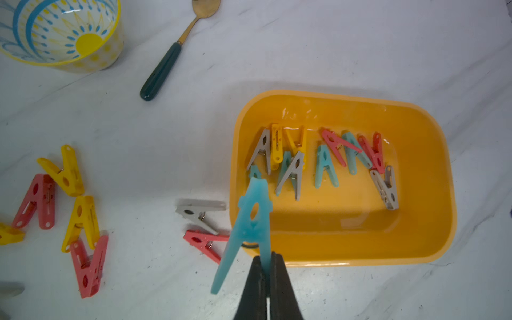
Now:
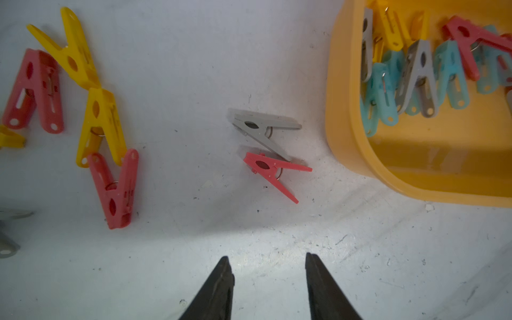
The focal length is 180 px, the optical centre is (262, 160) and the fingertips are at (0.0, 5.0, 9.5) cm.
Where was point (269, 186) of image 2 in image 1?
[203, 254]
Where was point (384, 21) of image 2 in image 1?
[273, 141]
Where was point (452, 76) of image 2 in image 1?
[326, 167]
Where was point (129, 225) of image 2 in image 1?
[97, 293]
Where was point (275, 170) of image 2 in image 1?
[206, 242]
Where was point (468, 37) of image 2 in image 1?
[333, 142]
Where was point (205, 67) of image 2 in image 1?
[159, 172]
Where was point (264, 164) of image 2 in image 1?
[197, 239]
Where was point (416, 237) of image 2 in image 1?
[317, 282]
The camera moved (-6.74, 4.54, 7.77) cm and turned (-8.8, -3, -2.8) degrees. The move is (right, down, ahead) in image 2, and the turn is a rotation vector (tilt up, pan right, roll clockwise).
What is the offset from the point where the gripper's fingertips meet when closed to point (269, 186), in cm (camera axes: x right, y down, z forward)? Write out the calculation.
Same point in image 1: (203, 254)
Lens distortion: small
With the camera's turn undone = (203, 254) rotated by (8.8, 3, 2.8) degrees = (213, 218)
Shift in x = 213 - 269 = -56 px
Pixels from centre = 213 - 262 = -49 px
Depth = (focal length · move right - pixels from centre · move ahead) / shift = (180 · (-6.74) - (-49) · 7.77) / (-56) = (-1213.2 - (-380.73)) / (-56) = -832.47 / (-56) = 14.9 cm
Right of the camera ≈ 0.5 cm
Down from the camera ≈ 2.0 cm
From the fingertips = (right, down, depth) - fingertips = (0.5, 2.0, 14.9) - (0.0, 5.0, 9.5) = (0.5, -3.0, 5.4) cm
Between the fingers? no
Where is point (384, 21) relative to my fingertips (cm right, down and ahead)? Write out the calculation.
Same point in image 1: (273, 141)
Lens distortion: small
With the camera's turn undone = (273, 141) rotated by (8.8, 3, 2.8) degrees = (285, 113)
Shift in x = 285 - 384 = -99 px
Pixels from centre = 285 - 262 = 23 px
Depth = (focal length · move right - pixels from centre · move ahead) / shift = (180 · (-6.74) - 23 · 7.77) / (-99) = (-1213.2 - 178.71) / (-99) = -1391.91 / (-99) = 14.1 cm
Right of the camera ≈ 9.6 cm
Down from the camera ≈ -10.3 cm
From the fingertips = (right, down, depth) - fingertips = (9.6, -10.3, 14.1) - (0.0, 5.0, 9.5) = (9.6, -15.3, 4.6) cm
Between the fingers? no
